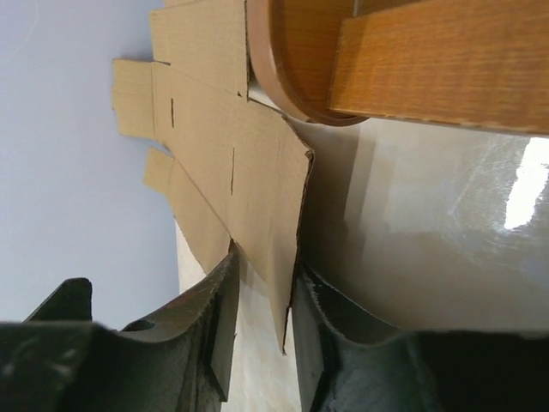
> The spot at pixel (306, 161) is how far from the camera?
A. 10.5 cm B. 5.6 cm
A.
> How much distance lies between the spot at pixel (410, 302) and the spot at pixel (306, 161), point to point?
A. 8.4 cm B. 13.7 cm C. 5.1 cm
C.
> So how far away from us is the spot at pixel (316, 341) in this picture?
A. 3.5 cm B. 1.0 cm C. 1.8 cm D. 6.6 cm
D.
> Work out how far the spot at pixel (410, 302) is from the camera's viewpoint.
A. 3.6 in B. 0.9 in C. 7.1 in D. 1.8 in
A.
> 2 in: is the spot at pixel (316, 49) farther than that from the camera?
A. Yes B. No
A.
